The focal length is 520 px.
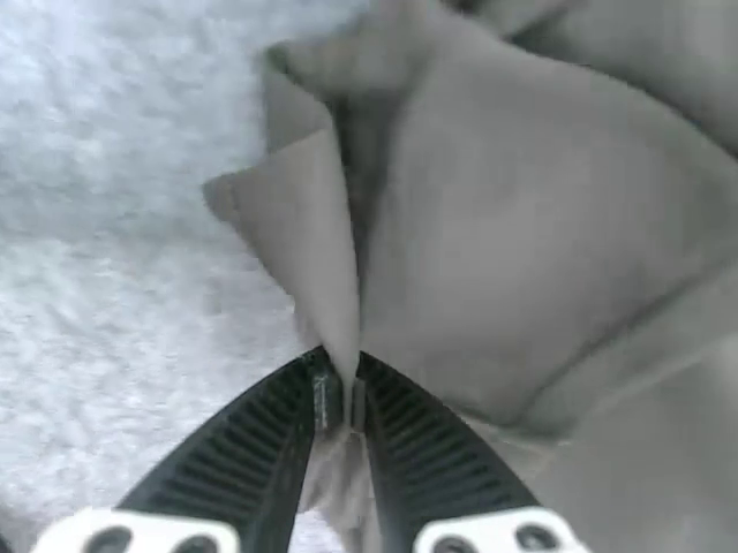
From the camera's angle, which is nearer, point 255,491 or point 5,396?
point 255,491

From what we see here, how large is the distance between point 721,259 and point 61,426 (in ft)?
0.707

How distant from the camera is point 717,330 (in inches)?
5.80

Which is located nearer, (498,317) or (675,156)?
(675,156)

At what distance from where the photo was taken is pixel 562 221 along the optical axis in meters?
0.138

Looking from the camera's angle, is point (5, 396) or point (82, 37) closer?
point (82, 37)

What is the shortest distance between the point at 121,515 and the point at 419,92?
0.103m

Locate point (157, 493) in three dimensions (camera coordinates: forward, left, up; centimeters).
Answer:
(8.0, 3.4, -3.3)

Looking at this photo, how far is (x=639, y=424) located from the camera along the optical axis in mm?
168

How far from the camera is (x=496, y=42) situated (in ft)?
0.383

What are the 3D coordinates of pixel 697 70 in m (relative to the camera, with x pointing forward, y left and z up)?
(0.118, -0.072, 0.047)

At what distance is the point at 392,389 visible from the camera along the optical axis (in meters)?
0.116

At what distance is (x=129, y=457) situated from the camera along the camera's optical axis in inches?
7.44

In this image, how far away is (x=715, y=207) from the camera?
13.4 centimetres

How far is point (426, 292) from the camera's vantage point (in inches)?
5.94

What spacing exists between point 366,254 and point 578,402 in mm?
84

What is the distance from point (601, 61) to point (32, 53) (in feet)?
0.437

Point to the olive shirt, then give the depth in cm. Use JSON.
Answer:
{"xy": [519, 230], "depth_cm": 14.0}
